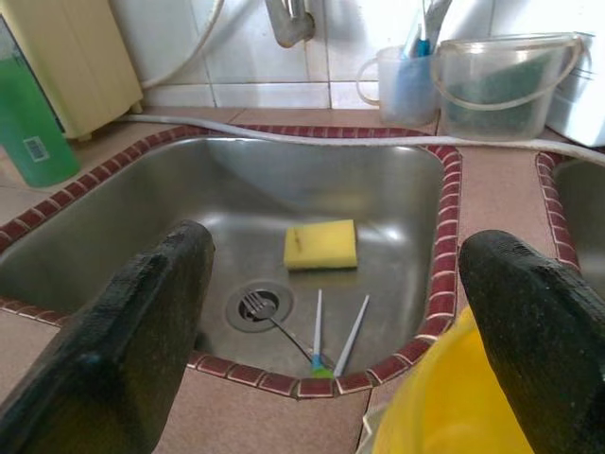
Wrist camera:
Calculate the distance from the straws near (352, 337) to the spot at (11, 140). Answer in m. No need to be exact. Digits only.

0.43

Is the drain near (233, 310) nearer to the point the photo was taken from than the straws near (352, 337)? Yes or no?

no

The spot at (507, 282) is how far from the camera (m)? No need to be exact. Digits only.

0.08

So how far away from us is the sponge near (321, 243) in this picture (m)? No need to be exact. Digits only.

0.50

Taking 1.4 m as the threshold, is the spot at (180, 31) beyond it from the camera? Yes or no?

no

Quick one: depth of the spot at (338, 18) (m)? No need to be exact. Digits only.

0.47

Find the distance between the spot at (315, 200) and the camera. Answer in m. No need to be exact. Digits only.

0.53

